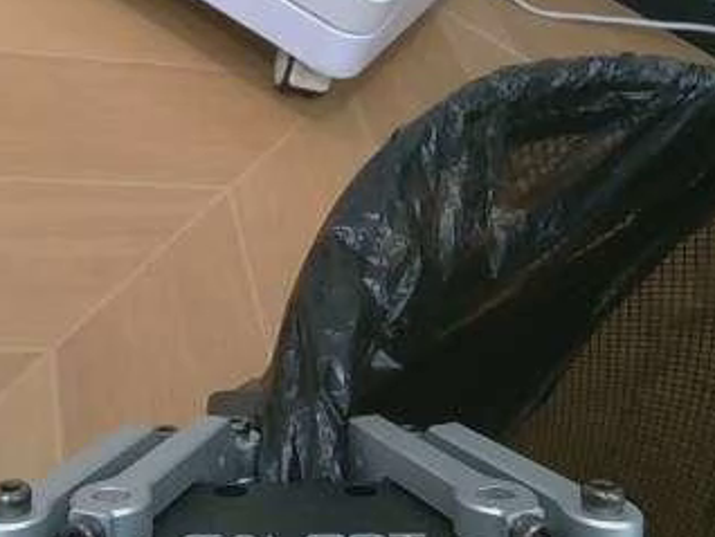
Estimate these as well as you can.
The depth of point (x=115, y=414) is 50.9 centimeters.
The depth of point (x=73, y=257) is 56.6 centimeters.
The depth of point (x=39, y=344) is 51.8 centimeters.
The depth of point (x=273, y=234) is 64.5 centimeters.
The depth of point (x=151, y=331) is 55.4 centimeters.
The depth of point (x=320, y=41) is 67.4 centimeters.
